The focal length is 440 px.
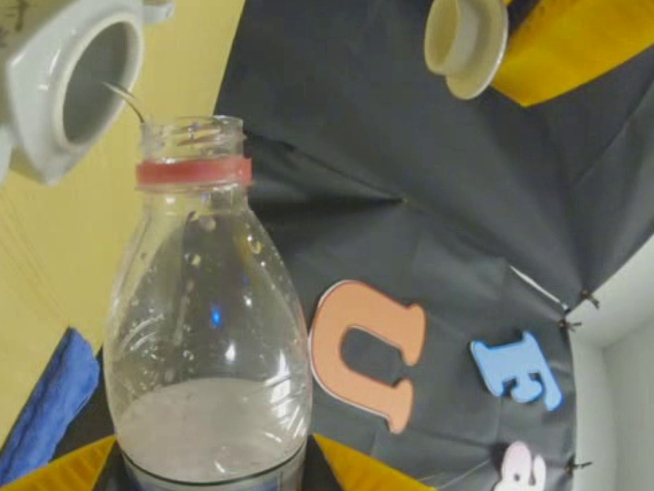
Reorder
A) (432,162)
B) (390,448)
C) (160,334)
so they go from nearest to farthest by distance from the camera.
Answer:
(160,334), (390,448), (432,162)

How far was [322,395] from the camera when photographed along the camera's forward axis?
0.72 meters

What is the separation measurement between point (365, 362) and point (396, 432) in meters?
0.16

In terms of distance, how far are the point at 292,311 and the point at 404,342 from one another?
0.75m

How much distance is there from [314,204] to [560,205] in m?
0.69

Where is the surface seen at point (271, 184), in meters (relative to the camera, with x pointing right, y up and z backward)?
(-0.102, 0.133, -0.832)

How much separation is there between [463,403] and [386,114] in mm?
688

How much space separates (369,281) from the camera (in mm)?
840

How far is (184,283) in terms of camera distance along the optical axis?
9.7cm

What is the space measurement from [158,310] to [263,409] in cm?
3.8

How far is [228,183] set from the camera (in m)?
0.10

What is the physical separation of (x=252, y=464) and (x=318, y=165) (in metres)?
0.83

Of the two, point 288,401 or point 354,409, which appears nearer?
point 288,401

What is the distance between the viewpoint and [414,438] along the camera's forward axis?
2.471ft

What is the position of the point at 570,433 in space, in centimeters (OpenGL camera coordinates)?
(65.0, -49.1, -89.5)

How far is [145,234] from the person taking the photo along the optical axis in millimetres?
100

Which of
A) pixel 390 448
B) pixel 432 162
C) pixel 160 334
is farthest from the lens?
pixel 432 162

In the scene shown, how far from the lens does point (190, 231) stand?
0.10 metres

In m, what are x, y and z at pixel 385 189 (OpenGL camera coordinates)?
(0.135, 0.142, -0.987)

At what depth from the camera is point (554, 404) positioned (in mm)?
911

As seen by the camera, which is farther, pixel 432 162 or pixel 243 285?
pixel 432 162

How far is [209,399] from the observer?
9.5 centimetres
